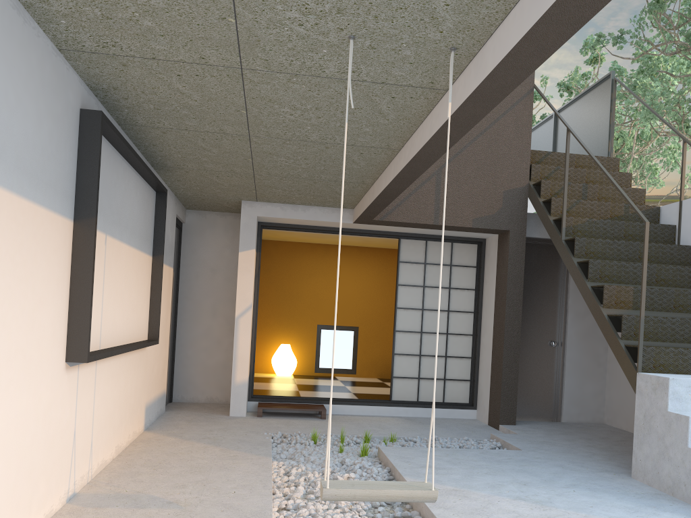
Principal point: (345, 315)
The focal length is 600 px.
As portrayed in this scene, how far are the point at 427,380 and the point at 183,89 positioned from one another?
14.8 feet

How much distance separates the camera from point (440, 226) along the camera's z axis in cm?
609

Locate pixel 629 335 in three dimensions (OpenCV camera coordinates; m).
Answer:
(2.09, 0.15, 4.38)

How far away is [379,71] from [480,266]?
431 cm

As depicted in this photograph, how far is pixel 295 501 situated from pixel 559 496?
1.57m

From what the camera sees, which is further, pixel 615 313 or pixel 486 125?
pixel 486 125

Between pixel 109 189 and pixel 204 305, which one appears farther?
pixel 204 305

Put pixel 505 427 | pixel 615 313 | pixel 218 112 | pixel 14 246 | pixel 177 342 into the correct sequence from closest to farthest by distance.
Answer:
1. pixel 14 246
2. pixel 218 112
3. pixel 615 313
4. pixel 505 427
5. pixel 177 342

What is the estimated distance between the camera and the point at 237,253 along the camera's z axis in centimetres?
683

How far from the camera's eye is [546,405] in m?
6.55

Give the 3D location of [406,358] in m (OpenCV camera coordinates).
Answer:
(0.69, 0.49, 6.72)

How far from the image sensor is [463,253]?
22.3 feet

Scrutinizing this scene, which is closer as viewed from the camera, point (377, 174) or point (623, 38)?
point (377, 174)

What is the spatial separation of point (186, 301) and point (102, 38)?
4420mm

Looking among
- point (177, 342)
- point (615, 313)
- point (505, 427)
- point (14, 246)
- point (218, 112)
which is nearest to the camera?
point (14, 246)

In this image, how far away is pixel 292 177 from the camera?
490 cm

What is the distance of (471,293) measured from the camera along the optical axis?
682 centimetres

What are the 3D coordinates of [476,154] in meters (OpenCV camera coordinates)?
(1.32, -1.63, 6.01)

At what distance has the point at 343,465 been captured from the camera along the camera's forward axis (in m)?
4.25

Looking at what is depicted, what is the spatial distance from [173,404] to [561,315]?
438 centimetres

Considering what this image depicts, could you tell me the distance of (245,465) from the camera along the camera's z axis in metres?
4.11

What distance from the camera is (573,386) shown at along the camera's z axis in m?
6.48

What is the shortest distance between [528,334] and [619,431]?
1.34 m
